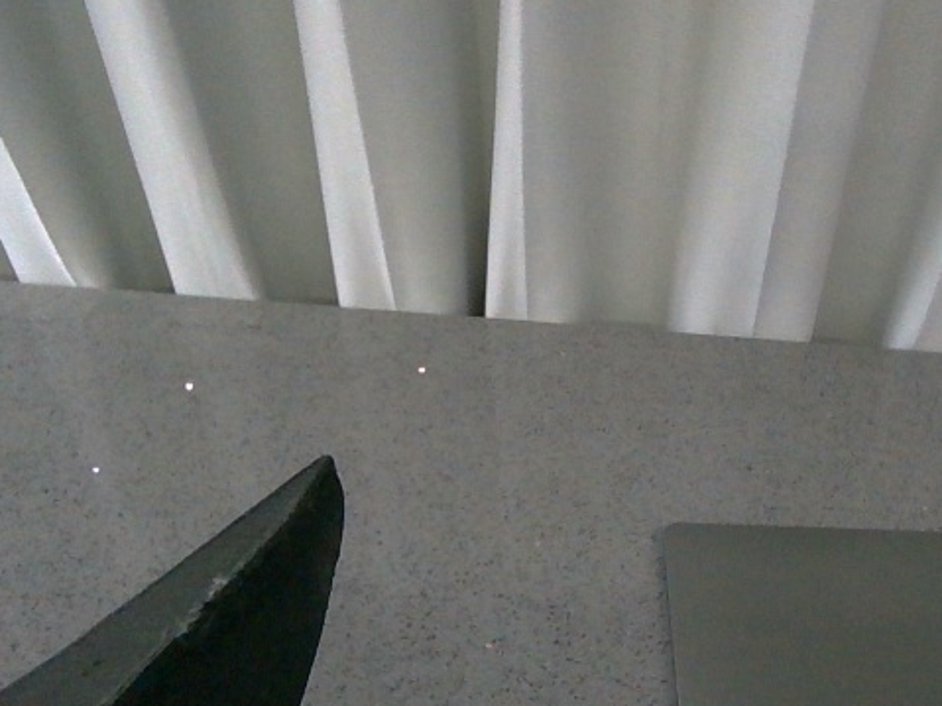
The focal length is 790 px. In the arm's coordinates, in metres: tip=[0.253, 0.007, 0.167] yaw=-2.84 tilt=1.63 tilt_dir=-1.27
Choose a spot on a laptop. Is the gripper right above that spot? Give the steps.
Laptop: at (826, 646)
Where the gripper would land: below the picture
Offset right in the picture: about 0.124 m
Offset up in the picture: about 0.203 m
Picture right, in the arm's axes = (cos(yaw), sin(yaw)) = (cos(-2.84), sin(-2.84)) = (-0.955, -0.297)
Picture up, in the arm's axes = (-sin(yaw), cos(yaw)) = (0.297, -0.955)
Move = offset right * picture right + offset up * picture up = 0.124 * (-0.955, -0.297) + 0.203 * (0.297, -0.955) = (-0.058, -0.231) m
Target = tip + move = (0.253, 0.007) + (-0.058, -0.231) = (0.195, -0.224) m
Length of the move = sqrt((-0.058)^2 + (-0.231)^2) = 0.238 m
Lined up (within 0.02 m)? 0.238 >= 0.02, so no
